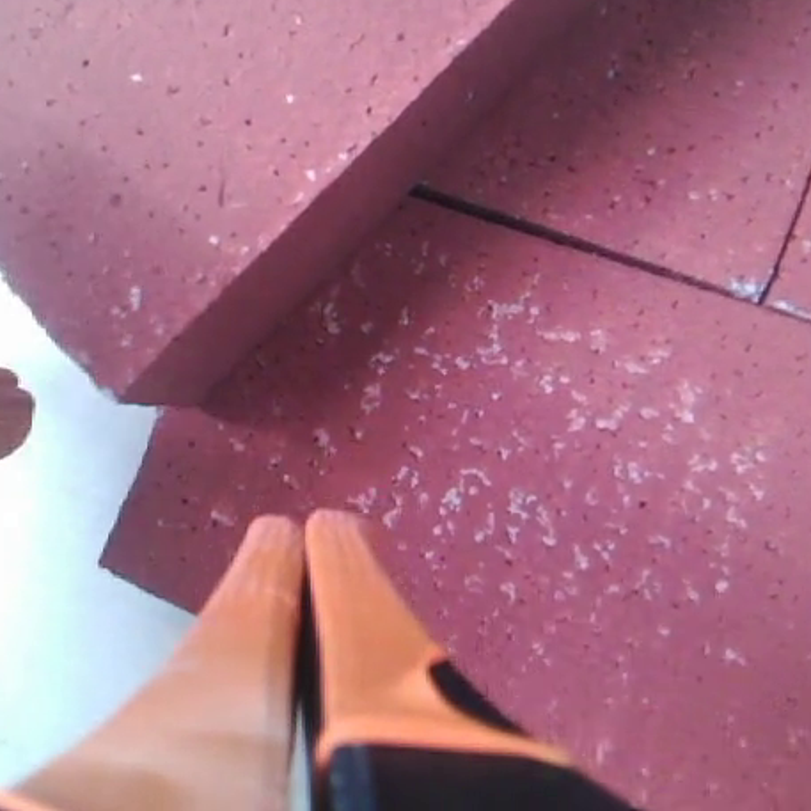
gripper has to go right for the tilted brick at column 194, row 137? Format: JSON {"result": false}
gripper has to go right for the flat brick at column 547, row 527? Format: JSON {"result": true}
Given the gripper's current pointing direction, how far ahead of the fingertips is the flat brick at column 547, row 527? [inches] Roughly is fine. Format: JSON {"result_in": 3}
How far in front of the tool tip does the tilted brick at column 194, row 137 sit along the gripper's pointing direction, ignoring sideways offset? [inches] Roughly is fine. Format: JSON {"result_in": 3}
